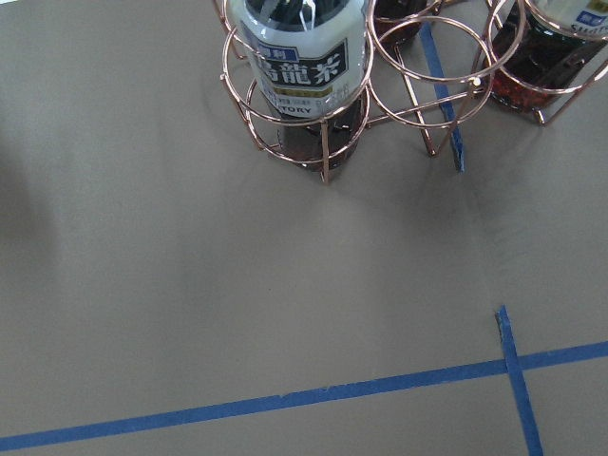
| the surface at x=191, y=438 to the surface at x=589, y=180 dist | 35.2cm |
| the surface at x=260, y=48 to the surface at x=114, y=29 dist | 28.1cm |
| the surface at x=285, y=112 to the surface at x=348, y=404 dist | 20.7cm |
| the surface at x=191, y=438 depth (from camera) | 32.2cm |
| farther item, the surface at x=285, y=112 vs the surface at x=114, y=29 | The surface at x=114, y=29 |
| the surface at x=260, y=48 camera depth | 19.6cm |
